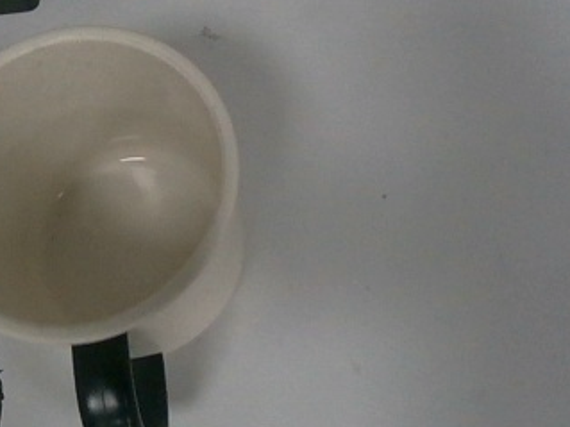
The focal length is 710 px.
the depth at the spot at column 243, row 290?
A: 55.9 cm
B: 27.4 cm
-> B
I need to know which of the spot at column 538, row 170 and the spot at column 92, row 36 is farther from the camera.
A: the spot at column 538, row 170
B: the spot at column 92, row 36
-> A
Depth estimate for the spot at column 258, row 240, please.
A: 19.8 cm
B: 28.0 cm
-> B
What's the camera depth reading for the spot at column 310, row 422?
A: 26.0 cm
B: 44.6 cm
-> A
